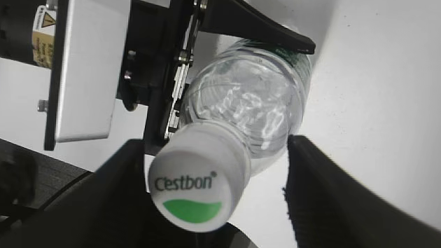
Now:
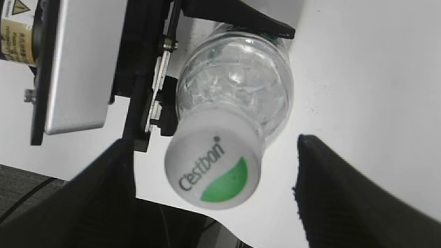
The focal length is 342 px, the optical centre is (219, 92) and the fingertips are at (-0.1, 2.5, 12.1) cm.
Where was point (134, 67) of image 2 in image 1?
[148, 79]
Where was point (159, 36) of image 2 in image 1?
[176, 49]
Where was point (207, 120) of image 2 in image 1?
[187, 142]
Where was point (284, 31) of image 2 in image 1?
[303, 47]
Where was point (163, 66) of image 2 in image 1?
[182, 77]
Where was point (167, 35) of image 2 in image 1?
[185, 47]
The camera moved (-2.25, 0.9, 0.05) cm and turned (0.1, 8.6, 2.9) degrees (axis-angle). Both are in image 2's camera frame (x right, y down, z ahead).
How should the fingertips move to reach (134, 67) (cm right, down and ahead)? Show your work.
In image 1: (148, 79)
Lens distortion: small
With the camera's turn undone = (148, 79) rotated by (-0.1, -8.6, -2.9) degrees = (92, 84)
Disparity in x = 92 − 134 = -42 px
Pixels from centre = 92 − 219 = -127 px
Depth = (focal length × move right − pixels from centre × move ahead) ÷ disparity = (342 × (-2.25) − (-127) × 0.05) ÷ (-42) = (-769.5 − (-6.35)) ÷ (-42) = -763.15 ÷ (-42) = 18.2 cm
Right of the camera = (x − centre x) × depth ÷ focal length = (134 − 219) × 18.2 ÷ 342 = -4.5 cm
Down from the camera = (y − centre y) × depth ÷ focal length = (67 − 92) × 18.2 ÷ 342 = -1.3 cm
Offset = (right, down, depth) − fingertips = (-4.5, -1.3, 18.2) − (-0.1, 2.5, 12.1) = (-4.4, -3.8, 6.1) cm
Would closing now pinch that exact spot? no
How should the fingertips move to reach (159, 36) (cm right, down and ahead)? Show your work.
In image 1: (176, 49)
Lens distortion: small
With the camera's turn undone = (176, 49) rotated by (-0.1, -8.6, -2.9) degrees = (120, 52)
Disparity in x = 120 − 159 = -39 px
Pixels from centre = 120 − 219 = -99 px
Depth = (focal length × move right − pixels from centre × move ahead) ÷ disparity = (342 × (-2.25) − (-99) × 0.05) ÷ (-39) = (-769.5 − (-4.95)) ÷ (-39) = -764.55 ÷ (-39) = 19.6 cm
Right of the camera = (x − centre x) × depth ÷ focal length = (159 − 219) × 19.6 ÷ 342 = -3.4 cm
Down from the camera = (y − centre y) × depth ÷ focal length = (36 − 92) × 19.6 ÷ 342 = -3.2 cm
Offset = (right, down, depth) − fingertips = (-3.4, -3.2, 19.6) − (-0.1, 2.5, 12.1) = (-3.3, -5.7, 7.5) cm
Would closing now pinch that exact spot? no
